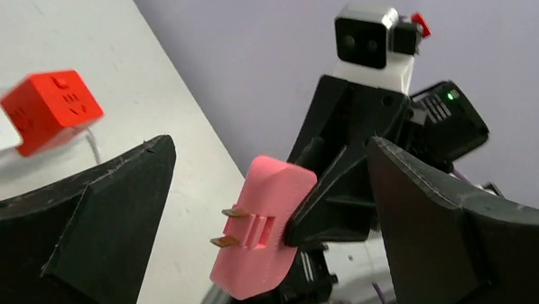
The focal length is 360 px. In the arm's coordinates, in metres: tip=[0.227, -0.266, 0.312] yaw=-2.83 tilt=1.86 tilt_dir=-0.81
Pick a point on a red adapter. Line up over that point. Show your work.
Red adapter: pixel (51, 106)
Going straight down, the gripper lands: below the image
Error right in the image ≈ -0.084 m
Error up in the image ≈ 0.165 m
Image right, in the arm's axes = (cos(yaw), sin(yaw)) = (cos(-2.83), sin(-2.83)) = (-0.952, -0.307)
Image up, in the arm's axes = (-sin(yaw), cos(yaw)) = (0.307, -0.952)
Move = error right · image right + error up · image up = -0.084 · (-0.952, -0.307) + 0.165 · (0.307, -0.952) = (0.131, -0.131) m
Goal = tip + move = (0.227, -0.266) + (0.131, -0.131) = (0.358, -0.397) m
Length of the move = √(0.131² + (-0.131)²) = 0.185 m
Already lined up (within 0.02 m)? 0.185 ≥ 0.02, so no
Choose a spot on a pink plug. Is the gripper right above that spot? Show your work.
Pink plug: pixel (254, 261)
Going straight down, the gripper lands: below the image
Error right in the image ≈ 0.042 m
Error up in the image ≈ -0.006 m (measured in the arm's xy plane; from this camera angle, the point appears above the landing spot)
Image right, in the arm's axes = (cos(yaw), sin(yaw)) = (cos(-2.83), sin(-2.83)) = (-0.952, -0.307)
Image up, in the arm's axes = (-sin(yaw), cos(yaw)) = (0.307, -0.952)
Move = error right · image right + error up · image up = 0.042 · (-0.952, -0.307) + (-0.006) · (0.307, -0.952) = (-0.042, -0.007) m
Goal = tip + move = (0.227, -0.266) + (-0.042, -0.007) = (0.185, -0.273) m
Length of the move = √((-0.042)² + (-0.007)²) = 0.043 m
Lined up (within 0.02 m)? 0.043 ≥ 0.02, so no
